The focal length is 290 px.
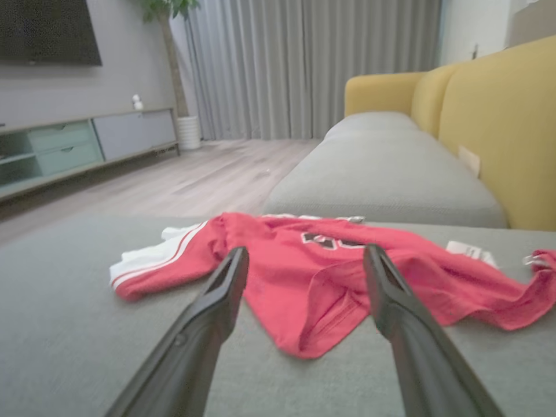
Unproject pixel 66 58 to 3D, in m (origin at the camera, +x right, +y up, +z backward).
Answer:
(-1.562, 1.108, -2.272)

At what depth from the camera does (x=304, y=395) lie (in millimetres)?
183

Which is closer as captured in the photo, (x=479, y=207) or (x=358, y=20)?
(x=479, y=207)

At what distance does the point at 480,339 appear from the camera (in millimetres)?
203

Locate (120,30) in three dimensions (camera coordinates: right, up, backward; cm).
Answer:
(-145.6, 165.3, -284.9)

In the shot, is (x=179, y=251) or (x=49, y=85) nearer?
(x=179, y=251)

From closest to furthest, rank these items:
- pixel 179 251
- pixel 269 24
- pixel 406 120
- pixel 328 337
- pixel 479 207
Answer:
pixel 328 337, pixel 179 251, pixel 479 207, pixel 406 120, pixel 269 24

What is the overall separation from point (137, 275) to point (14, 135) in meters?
2.14

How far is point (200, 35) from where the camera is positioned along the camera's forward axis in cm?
378.1

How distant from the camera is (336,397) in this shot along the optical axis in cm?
17.8

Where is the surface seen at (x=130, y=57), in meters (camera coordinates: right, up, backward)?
(-1.426, 1.462, -2.962)

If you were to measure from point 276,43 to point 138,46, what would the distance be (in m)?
1.50

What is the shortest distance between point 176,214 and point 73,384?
1449mm

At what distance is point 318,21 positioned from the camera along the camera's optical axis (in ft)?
10.92

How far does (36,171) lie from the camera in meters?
1.91

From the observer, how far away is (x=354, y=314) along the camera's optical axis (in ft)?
0.77

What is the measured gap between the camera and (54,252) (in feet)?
1.44

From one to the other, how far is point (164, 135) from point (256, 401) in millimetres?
3108

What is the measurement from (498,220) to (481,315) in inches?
18.12

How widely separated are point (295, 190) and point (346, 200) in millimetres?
132

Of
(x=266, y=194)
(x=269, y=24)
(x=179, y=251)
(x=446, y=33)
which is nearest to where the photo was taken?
(x=179, y=251)

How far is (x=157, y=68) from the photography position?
3.34 m
